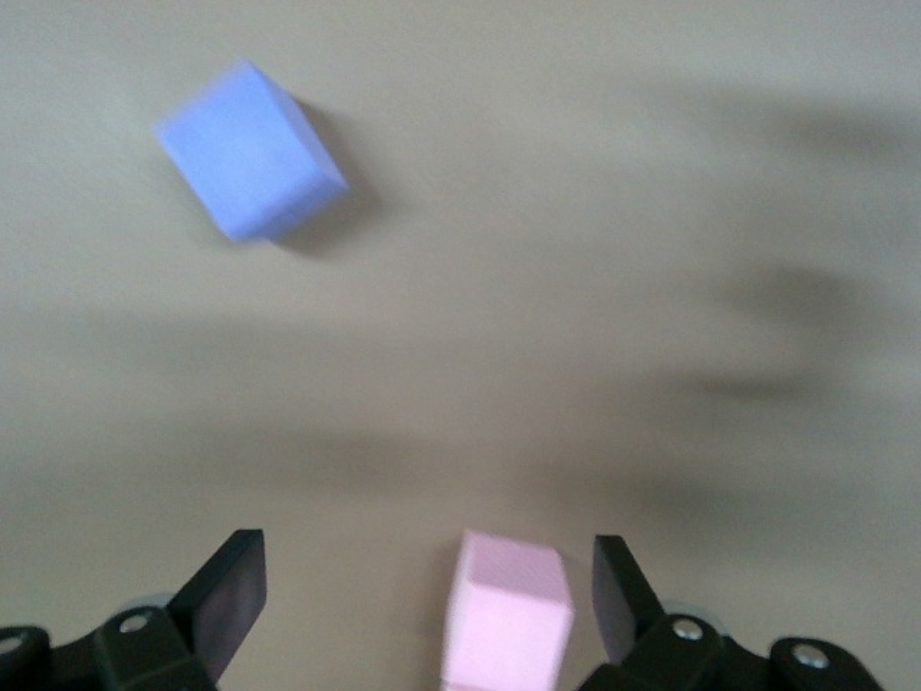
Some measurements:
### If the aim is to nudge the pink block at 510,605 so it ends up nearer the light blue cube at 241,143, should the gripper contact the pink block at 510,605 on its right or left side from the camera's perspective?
right

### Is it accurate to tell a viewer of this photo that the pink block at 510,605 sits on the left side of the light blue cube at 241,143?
no

